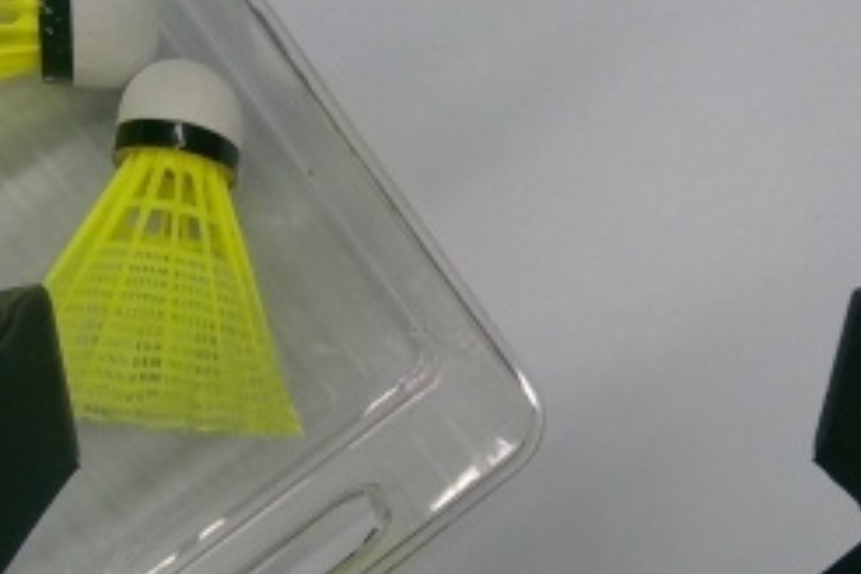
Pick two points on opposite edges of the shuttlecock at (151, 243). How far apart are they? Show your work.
Real size ≈ 6.9 cm
Endpoints: (125, 101), (186, 427)
Size in pixels = √((186 - 125)² + (427 - 101)²) = 332 px
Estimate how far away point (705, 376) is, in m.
0.221
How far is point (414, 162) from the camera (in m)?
0.193
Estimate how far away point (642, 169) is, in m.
0.206
